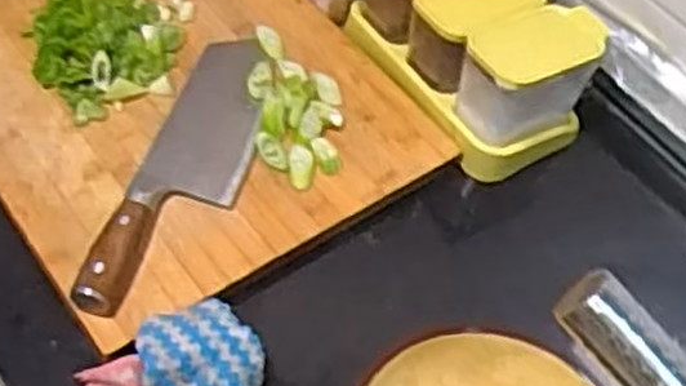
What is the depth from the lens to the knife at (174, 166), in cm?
78.3
